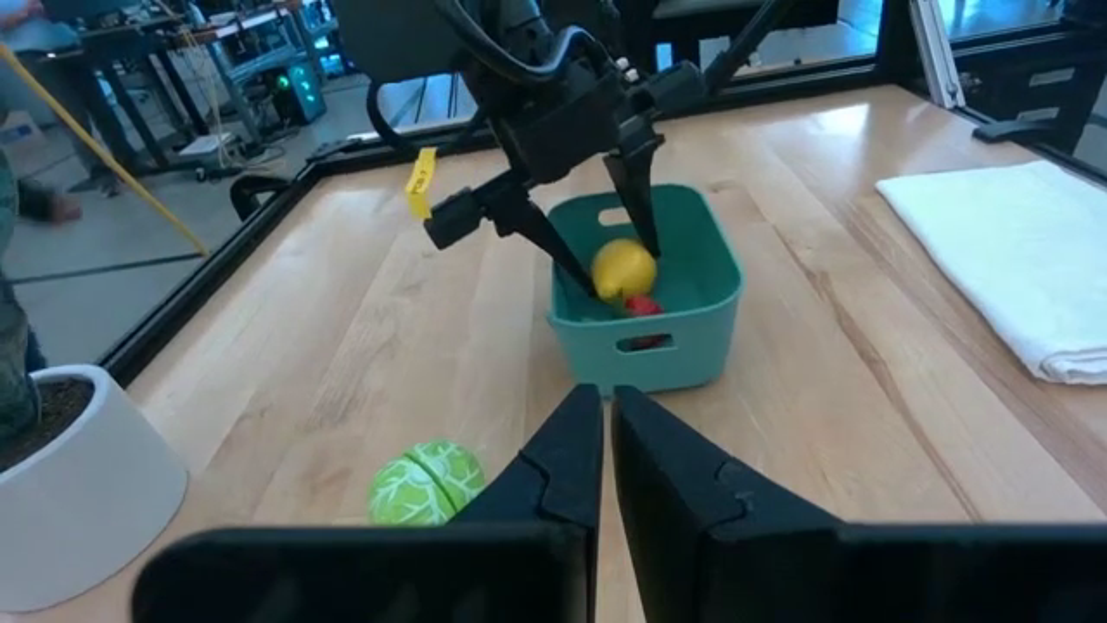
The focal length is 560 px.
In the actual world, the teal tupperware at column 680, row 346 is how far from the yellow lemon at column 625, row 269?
The distance is about 8.8 centimeters.
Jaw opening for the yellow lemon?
The yellow lemon: about 3.9 centimeters.
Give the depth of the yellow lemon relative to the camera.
Approximately 34.9 centimeters.
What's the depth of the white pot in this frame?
Maybe 24.7 centimeters.
